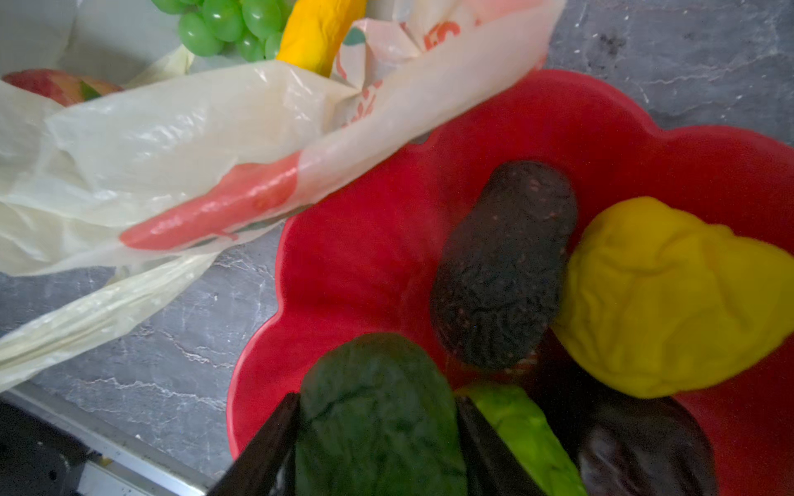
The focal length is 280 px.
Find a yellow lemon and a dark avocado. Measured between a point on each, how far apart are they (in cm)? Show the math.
Yellow lemon: pixel (670, 296), depth ≈ 8.8 cm
Dark avocado: pixel (502, 266), depth ≈ 10.5 cm
Gap across the image ≈ 4.6 cm
Depth gap = 10.5 - 8.8 = 1.7 cm
Distance = √(gap across the image² + depth gap²) = √(4.6² + 1.7²) = 4.9 cm
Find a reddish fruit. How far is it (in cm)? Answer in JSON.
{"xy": [56, 85], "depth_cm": 12.9}
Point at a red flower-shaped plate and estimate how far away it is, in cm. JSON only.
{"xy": [364, 240], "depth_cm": 14.0}
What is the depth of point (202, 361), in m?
0.178
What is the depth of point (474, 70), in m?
0.061
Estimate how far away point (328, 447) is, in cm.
7.2
